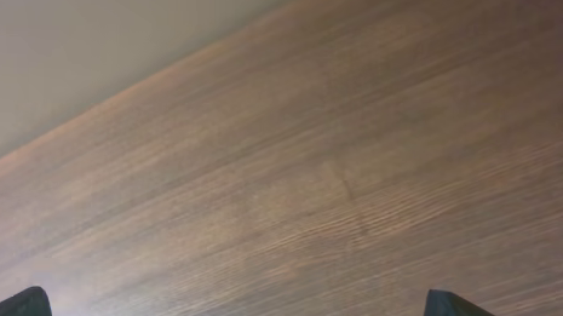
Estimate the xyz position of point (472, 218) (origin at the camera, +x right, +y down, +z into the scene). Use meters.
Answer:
(0.153, 0.049, 0.332)

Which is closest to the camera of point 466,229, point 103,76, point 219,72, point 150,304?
point 466,229

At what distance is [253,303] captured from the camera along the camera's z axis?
1.137ft

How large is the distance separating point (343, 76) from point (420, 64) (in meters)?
0.08

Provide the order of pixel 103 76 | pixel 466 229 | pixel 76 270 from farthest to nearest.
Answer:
pixel 103 76
pixel 76 270
pixel 466 229

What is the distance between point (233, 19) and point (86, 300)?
1.424 feet

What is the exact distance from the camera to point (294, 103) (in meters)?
0.47

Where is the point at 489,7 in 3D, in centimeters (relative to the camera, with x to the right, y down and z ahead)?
(22.5, -16.3, 45.2)

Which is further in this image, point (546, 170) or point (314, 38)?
point (314, 38)

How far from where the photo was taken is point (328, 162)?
1.330 ft

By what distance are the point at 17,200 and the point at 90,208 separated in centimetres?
15.4

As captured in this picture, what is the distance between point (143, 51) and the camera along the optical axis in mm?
583

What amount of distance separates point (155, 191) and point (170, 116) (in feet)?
0.39

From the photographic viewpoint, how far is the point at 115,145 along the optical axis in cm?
53.1

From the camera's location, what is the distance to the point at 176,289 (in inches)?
14.82

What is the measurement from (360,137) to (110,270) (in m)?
0.30

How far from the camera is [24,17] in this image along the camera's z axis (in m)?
0.49

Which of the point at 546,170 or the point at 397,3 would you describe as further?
the point at 397,3

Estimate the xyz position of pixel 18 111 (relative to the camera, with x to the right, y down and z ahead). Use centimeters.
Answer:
(-41.7, -7.4, 58.3)

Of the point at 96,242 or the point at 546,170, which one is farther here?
the point at 96,242

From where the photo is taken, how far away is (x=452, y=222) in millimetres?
335

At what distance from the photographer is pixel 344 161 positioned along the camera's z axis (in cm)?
40.0

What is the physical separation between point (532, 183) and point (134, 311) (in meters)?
0.37
